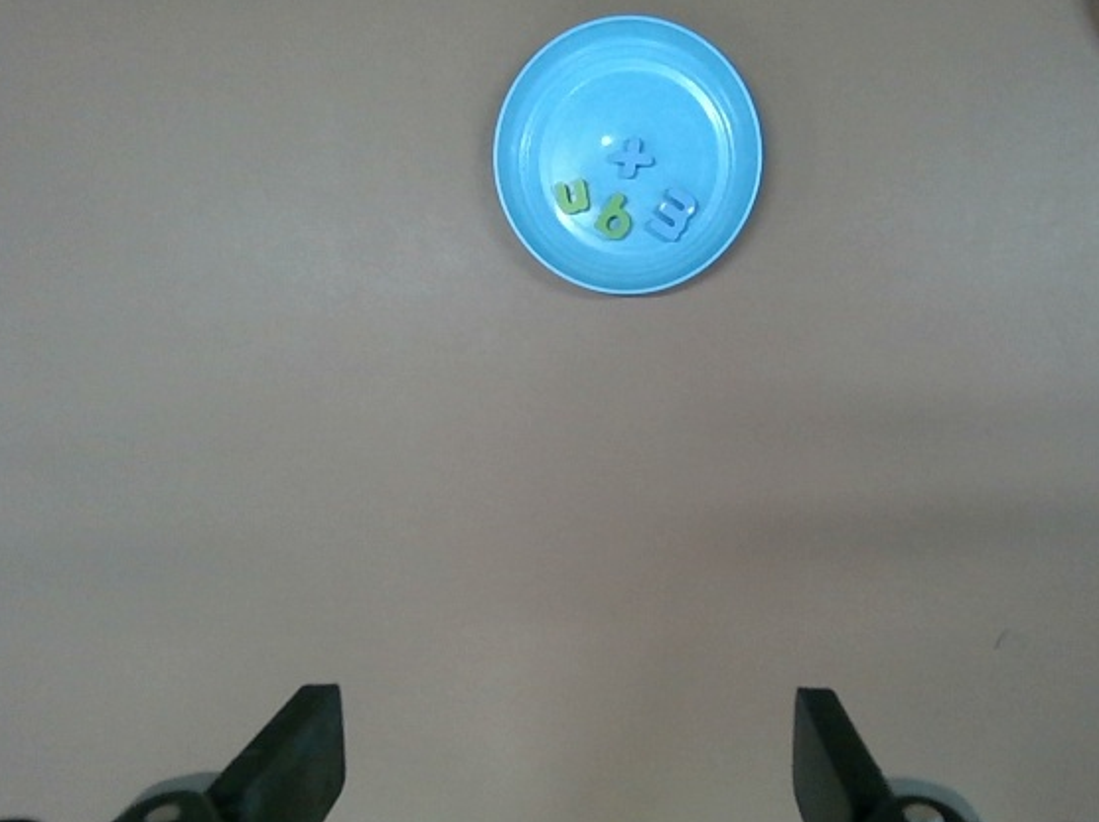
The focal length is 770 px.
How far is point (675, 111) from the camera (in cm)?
57.7
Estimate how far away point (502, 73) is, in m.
0.582
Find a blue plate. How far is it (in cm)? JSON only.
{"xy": [571, 107], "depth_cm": 57.8}
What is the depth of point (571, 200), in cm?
58.9
